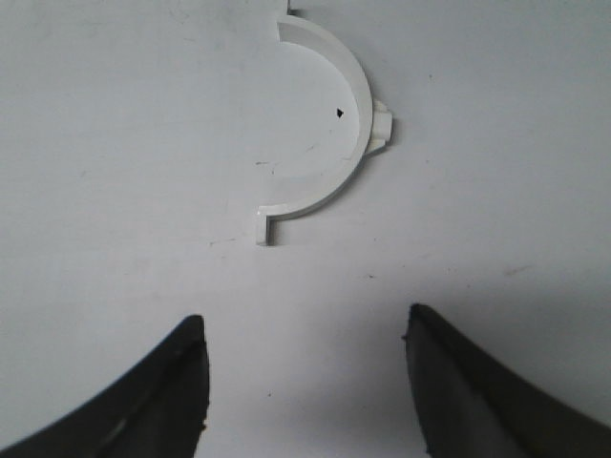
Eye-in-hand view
If I'm looking through this camera, how far away is the point at (x=419, y=268)? No need to be exact.
Answer:
The point at (x=419, y=268) sits about 11 inches away.
From the camera, how far is the point at (x=304, y=334)? No need to be exact.
Answer:
The point at (x=304, y=334) sits about 11 inches away.
I'd like the distance from the camera to the point at (x=213, y=227). No need to be exact.
Answer:
Somewhere near 11 inches.
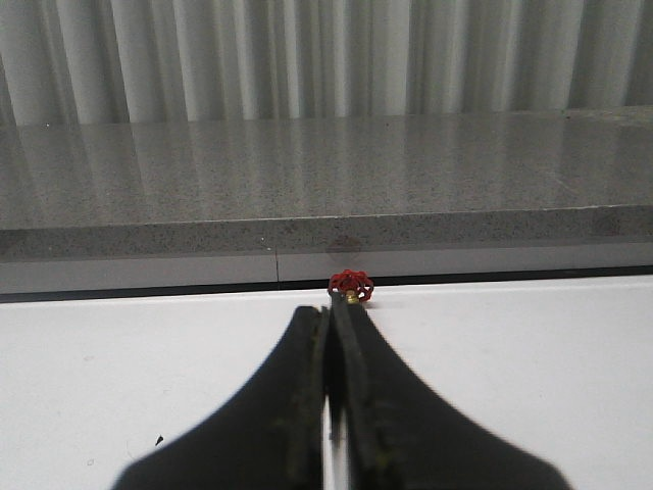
If I'm looking through this camera, how far away is the point at (x=232, y=370)? No need to be exact.
Answer:
The point at (x=232, y=370) sits about 19 inches away.
From the camera, how far is the point at (x=96, y=93)? No need to be exact.
Answer:
The point at (x=96, y=93) sits about 46 inches away.
I'd like the distance from the camera to the point at (x=332, y=264). No need to be exact.
Answer:
Somewhere near 24 inches.
